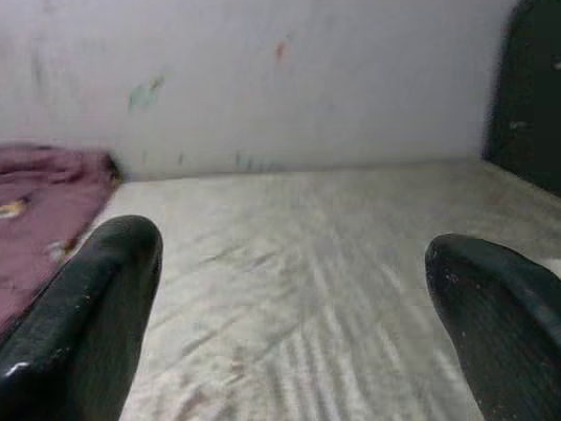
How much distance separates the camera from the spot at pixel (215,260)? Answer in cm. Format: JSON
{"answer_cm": 93.2}
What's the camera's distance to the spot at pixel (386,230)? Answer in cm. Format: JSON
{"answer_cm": 103.9}
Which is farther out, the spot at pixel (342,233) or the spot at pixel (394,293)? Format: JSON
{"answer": "spot at pixel (342,233)"}
